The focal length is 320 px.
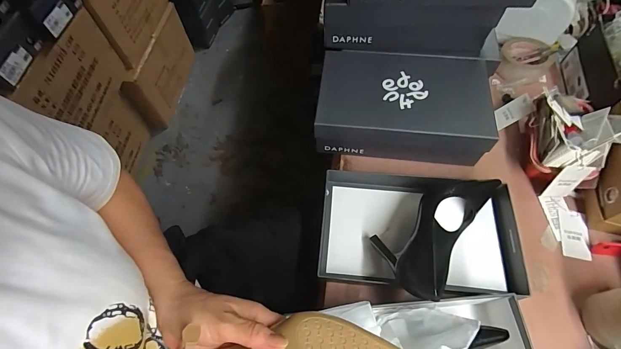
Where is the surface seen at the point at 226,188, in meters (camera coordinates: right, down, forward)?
(-0.360, 0.061, 1.382)

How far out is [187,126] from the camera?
1.506 meters

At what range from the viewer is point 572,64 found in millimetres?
688

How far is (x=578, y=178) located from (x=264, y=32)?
151.2cm

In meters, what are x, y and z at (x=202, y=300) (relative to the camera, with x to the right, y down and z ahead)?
(-0.098, 0.115, 0.293)

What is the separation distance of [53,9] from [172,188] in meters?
0.719

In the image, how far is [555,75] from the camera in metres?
0.680

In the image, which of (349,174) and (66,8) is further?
(66,8)

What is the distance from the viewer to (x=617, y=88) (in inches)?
20.92

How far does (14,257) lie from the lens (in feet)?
0.647

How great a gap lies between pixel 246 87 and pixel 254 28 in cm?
33.1

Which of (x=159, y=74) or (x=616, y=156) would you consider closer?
(x=616, y=156)

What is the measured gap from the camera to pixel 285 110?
5.309ft

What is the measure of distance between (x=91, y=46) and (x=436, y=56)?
3.368ft

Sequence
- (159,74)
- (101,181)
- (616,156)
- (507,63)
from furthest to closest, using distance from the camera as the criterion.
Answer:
1. (159,74)
2. (507,63)
3. (616,156)
4. (101,181)

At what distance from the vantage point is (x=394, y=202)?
570 millimetres

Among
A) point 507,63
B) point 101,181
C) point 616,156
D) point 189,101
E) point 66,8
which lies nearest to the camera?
point 101,181

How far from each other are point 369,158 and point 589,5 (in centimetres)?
67.2

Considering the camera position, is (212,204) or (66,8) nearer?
(66,8)

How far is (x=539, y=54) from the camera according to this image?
2.230 ft

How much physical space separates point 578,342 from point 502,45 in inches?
22.98

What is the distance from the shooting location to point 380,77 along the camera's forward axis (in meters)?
0.583

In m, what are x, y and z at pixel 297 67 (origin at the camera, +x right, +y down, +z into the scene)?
(-0.068, -0.547, 1.644)
